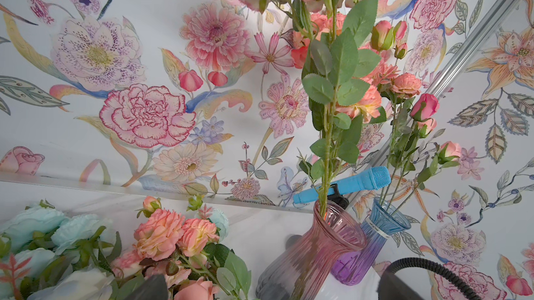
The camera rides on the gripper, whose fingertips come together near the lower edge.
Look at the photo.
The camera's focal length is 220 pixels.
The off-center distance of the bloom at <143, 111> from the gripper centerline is 0.248 meters left.
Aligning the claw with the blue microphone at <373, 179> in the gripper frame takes 0.213 meters right and 0.153 meters down.
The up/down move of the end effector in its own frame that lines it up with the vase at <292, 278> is 0.242 meters down.
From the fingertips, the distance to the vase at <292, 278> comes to 0.307 meters.
